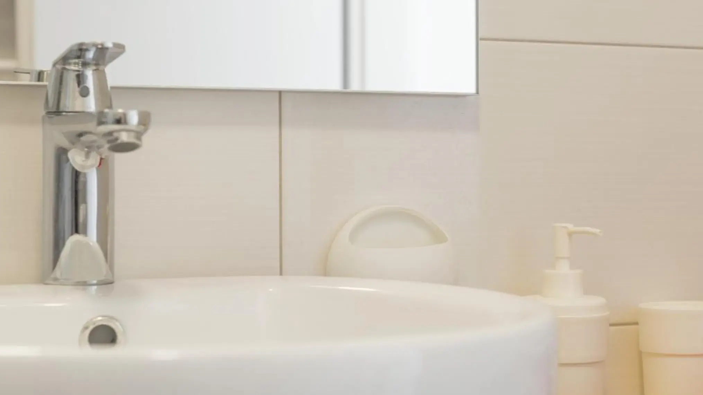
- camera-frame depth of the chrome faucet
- 43.2 inches
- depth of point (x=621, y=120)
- 51.0 inches
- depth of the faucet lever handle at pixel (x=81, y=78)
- 42.9 inches
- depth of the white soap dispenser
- 46.8 inches
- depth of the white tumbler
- 48.7 inches
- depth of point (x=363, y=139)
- 48.4 inches
